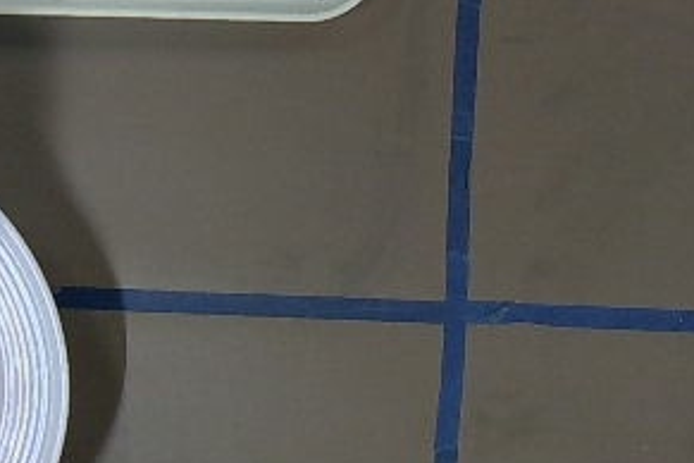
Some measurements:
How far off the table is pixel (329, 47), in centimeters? Relative to the table, the height of pixel (329, 47) is 0.0cm.
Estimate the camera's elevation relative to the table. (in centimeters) The camera is 48.5cm above the table.
